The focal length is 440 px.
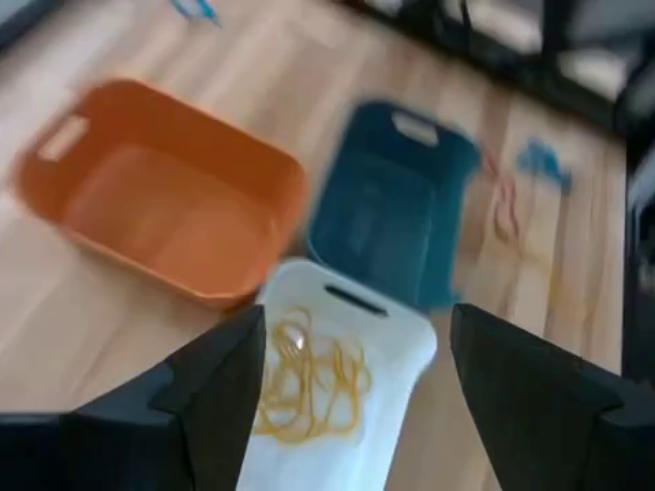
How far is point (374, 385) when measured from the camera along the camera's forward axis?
15.60 inches

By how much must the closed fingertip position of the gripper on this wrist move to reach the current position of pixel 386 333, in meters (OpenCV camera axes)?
(0.042, 0.056, 0.274)

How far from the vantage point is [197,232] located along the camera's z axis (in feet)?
1.367

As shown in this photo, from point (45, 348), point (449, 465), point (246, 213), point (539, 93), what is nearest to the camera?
point (45, 348)

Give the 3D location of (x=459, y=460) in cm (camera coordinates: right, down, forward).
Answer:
(11.6, 19.0, 38.8)

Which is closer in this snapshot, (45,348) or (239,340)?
(239,340)

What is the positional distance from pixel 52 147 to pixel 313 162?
25.0cm

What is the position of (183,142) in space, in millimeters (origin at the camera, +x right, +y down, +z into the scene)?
(-137, -98, 419)

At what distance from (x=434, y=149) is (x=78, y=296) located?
14.85 inches

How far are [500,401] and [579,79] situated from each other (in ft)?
2.469

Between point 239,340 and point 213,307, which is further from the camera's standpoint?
point 213,307

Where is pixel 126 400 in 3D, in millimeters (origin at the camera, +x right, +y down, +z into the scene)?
(-28, 21, 60)

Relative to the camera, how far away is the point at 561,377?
0.068 metres

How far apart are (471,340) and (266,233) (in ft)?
1.161

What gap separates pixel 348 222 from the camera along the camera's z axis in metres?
0.467

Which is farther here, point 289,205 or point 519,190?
point 519,190

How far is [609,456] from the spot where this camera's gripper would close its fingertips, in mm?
60

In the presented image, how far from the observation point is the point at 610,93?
69.6cm

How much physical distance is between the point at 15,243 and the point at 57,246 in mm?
33

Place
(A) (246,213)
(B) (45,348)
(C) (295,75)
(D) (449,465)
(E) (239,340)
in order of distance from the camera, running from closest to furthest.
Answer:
(E) (239,340)
(B) (45,348)
(D) (449,465)
(A) (246,213)
(C) (295,75)

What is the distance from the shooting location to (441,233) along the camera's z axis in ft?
1.515

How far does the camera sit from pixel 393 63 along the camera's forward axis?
604 mm

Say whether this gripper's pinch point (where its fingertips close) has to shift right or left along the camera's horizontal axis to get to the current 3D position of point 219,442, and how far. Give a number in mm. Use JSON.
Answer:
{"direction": "left", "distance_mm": 27}

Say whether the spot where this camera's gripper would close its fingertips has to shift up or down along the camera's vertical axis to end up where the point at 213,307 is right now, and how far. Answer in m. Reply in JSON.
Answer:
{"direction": "down", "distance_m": 0.033}

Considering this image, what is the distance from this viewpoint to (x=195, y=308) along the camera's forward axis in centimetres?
38.8

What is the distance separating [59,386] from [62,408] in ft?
0.055

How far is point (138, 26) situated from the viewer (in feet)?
1.689
